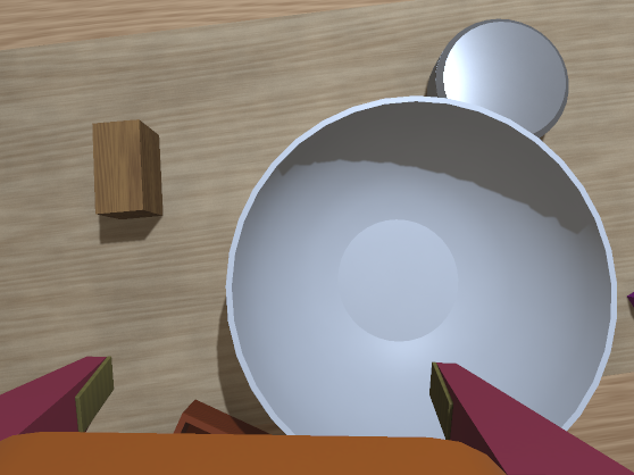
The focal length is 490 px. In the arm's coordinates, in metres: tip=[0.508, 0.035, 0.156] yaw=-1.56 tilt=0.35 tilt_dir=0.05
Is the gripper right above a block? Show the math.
Block: at (126, 169)
Where the gripper would land: (302, 308)
Offset right in the image: about -0.107 m
Offset up in the image: about 0.081 m
Image right, in the arm's axes = (cos(yaw), sin(yaw)) = (cos(-1.56), sin(-1.56)) = (0.011, -1.000)
Image up, in the arm's axes = (-sin(yaw), cos(yaw)) = (1.000, 0.011)
Move = offset right * image right + offset up * image up = -0.107 * (0.011, -1.000) + 0.081 * (1.000, 0.011) = (0.080, 0.108) m
New position = tip + move = (0.508, 0.035) + (0.080, 0.108) = (0.588, 0.143) m
Length of the move = sqrt(0.080^2 + 0.108^2) = 0.134 m
Lined up (within 0.02 m)? 0.134 >= 0.02, so no
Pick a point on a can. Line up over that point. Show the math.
Can: at (505, 73)
Where the gripper would land: (302, 308)
Offset right in the image: about 0.125 m
Offset up in the image: about 0.150 m
Image right, in the arm's axes = (cos(yaw), sin(yaw)) = (cos(-1.56), sin(-1.56)) = (0.011, -1.000)
Image up, in the arm's axes = (-sin(yaw), cos(yaw)) = (1.000, 0.011)
Move = offset right * image right + offset up * image up = 0.125 * (0.011, -1.000) + 0.150 * (1.000, 0.011) = (0.151, -0.123) m
New position = tip + move = (0.508, 0.035) + (0.151, -0.123) = (0.659, -0.088) m
Length of the move = sqrt(0.151^2 + (-0.123)^2) = 0.195 m
Lined up before the move (within 0.02 m)? 0.195 >= 0.02, so no
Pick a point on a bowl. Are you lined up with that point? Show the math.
Bowl: at (417, 271)
Where the gripper would land: (302, 308)
Offset right in the image: about 0.075 m
Offset up in the image: about 0.024 m
Image right, in the arm's axes = (cos(yaw), sin(yaw)) = (cos(-1.56), sin(-1.56)) = (0.011, -1.000)
Image up, in the arm's axes = (-sin(yaw), cos(yaw)) = (1.000, 0.011)
Move = offset right * image right + offset up * image up = 0.075 * (0.011, -1.000) + 0.024 * (1.000, 0.011) = (0.025, -0.075) m
New position = tip + move = (0.508, 0.035) + (0.025, -0.075) = (0.533, -0.040) m
Length of the move = sqrt(0.025^2 + (-0.075)^2) = 0.079 m
Lined up (within 0.02 m)? 0.079 >= 0.02, so no
